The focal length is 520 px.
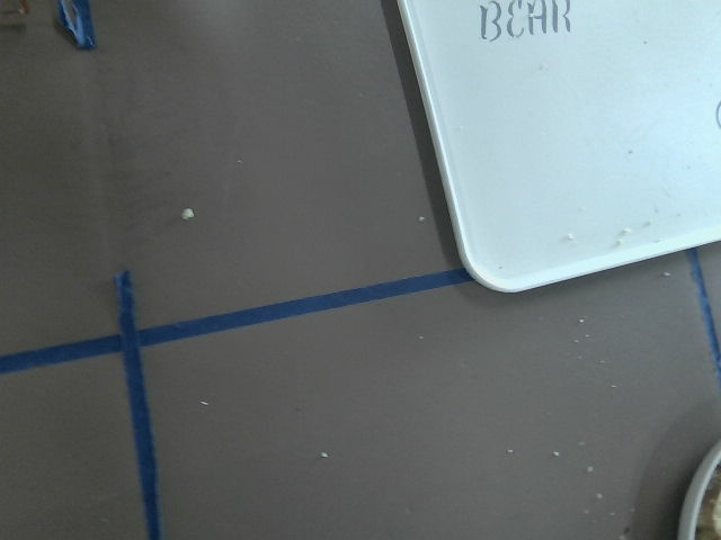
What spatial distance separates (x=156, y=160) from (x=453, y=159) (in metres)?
0.187

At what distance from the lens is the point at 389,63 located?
1.151 ft

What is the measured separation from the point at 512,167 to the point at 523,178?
1.1 cm

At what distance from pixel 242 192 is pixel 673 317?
319mm

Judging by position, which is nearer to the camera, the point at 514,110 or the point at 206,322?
the point at 206,322

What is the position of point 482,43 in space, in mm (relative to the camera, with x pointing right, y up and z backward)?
(86, 163, -372)

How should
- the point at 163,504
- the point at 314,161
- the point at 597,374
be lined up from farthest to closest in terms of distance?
the point at 597,374 → the point at 314,161 → the point at 163,504

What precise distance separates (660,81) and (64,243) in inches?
17.24

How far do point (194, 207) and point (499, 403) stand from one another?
0.226 meters

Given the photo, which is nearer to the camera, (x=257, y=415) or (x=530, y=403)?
(x=257, y=415)

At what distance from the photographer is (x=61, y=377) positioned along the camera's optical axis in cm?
27.6

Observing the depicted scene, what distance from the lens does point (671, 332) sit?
1.256 ft

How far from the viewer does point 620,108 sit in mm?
396

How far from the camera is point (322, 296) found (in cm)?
31.7

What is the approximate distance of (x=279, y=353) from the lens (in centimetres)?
30.6

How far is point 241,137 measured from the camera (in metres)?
0.318

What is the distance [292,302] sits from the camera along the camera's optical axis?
0.312 meters

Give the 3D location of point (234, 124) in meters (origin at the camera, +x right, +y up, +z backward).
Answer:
(-0.076, 0.090, -0.318)

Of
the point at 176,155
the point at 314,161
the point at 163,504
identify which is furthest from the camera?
the point at 314,161

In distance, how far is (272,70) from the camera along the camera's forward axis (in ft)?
1.081

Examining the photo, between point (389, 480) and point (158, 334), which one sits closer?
point (158, 334)

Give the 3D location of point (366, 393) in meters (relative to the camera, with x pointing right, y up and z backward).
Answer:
(0.003, -0.073, -0.316)

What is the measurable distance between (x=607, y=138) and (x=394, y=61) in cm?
17.0
